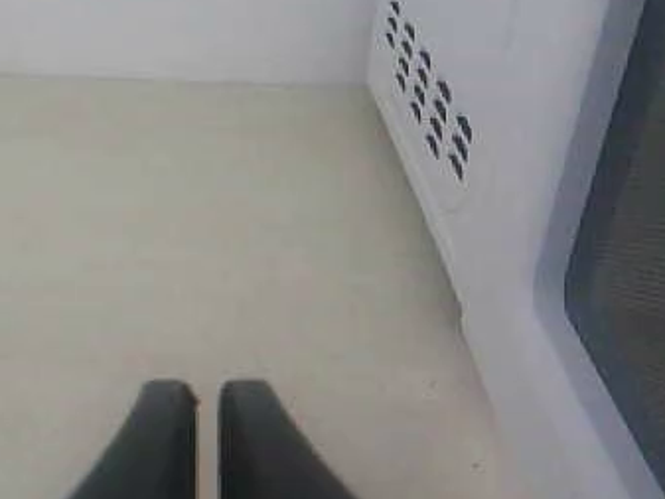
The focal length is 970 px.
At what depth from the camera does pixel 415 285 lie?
480mm

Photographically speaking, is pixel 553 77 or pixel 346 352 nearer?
pixel 553 77

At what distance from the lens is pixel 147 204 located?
1.695ft

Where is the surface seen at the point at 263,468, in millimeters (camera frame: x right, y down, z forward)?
(-6, 20, 90)

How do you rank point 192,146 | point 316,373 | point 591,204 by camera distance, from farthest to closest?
point 192,146 > point 316,373 > point 591,204

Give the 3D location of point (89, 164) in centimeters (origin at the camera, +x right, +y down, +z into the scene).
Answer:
(-13.9, -4.9, 54.4)

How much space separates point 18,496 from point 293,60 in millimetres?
375

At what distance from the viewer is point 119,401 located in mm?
384

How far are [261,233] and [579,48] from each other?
0.23 metres

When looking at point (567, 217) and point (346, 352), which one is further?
point (346, 352)

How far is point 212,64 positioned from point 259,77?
33mm

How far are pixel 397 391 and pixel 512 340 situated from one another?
0.06 meters

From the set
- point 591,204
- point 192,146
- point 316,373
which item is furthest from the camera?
point 192,146

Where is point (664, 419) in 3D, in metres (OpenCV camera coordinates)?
(0.091, 0.047, 0.286)

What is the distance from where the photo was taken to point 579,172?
13.01 inches

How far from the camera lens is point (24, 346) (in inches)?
15.95

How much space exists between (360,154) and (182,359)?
227 millimetres

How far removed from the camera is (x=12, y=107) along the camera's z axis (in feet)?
1.95

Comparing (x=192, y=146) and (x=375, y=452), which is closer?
(x=375, y=452)

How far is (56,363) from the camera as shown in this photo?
1.307 feet

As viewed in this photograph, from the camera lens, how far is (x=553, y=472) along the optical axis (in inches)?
13.75

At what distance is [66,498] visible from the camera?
13.42 inches

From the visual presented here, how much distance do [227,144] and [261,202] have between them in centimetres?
7.1
